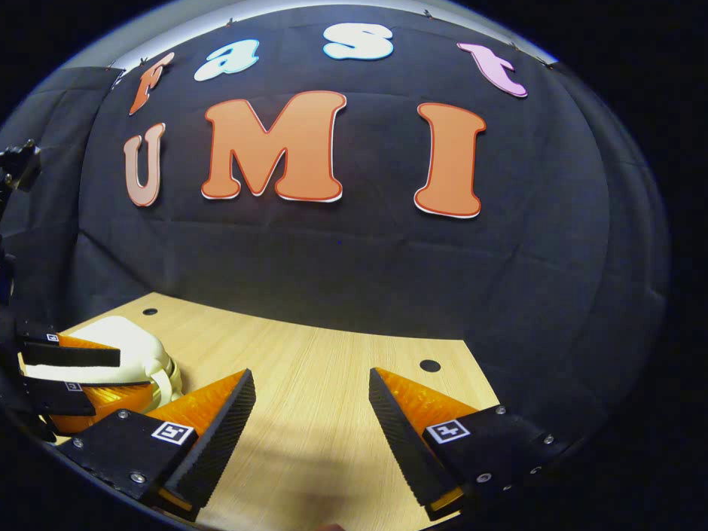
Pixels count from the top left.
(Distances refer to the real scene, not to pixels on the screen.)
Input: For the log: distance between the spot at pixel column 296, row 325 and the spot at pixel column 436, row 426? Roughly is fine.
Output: About 621 millimetres, straight-line.
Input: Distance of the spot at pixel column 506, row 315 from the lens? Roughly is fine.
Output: About 580 millimetres.
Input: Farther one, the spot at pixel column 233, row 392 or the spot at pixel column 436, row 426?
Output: The spot at pixel column 233, row 392 lies farther out.
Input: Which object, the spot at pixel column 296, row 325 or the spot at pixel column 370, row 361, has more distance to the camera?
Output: The spot at pixel column 296, row 325 is more distant.
